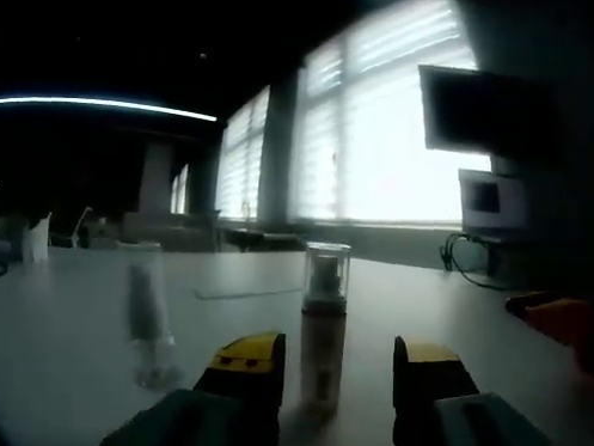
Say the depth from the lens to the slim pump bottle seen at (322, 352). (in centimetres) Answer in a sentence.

Measured from the camera, the slim pump bottle seen at (322, 352) is 13.8 centimetres away.

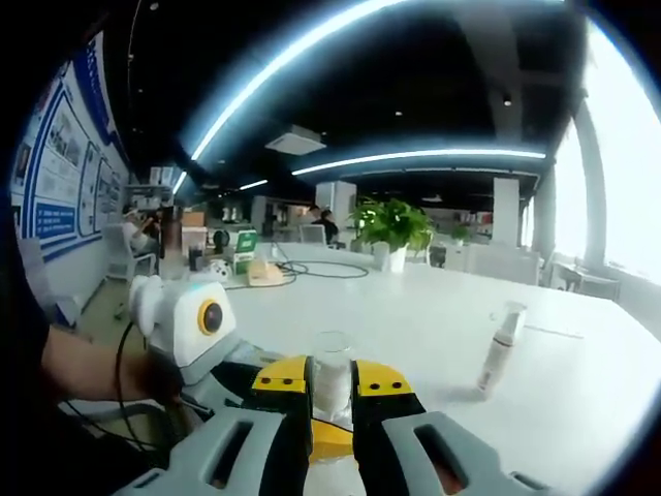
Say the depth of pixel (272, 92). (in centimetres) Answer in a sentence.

Measured from the camera, pixel (272, 92) is 226.5 centimetres away.

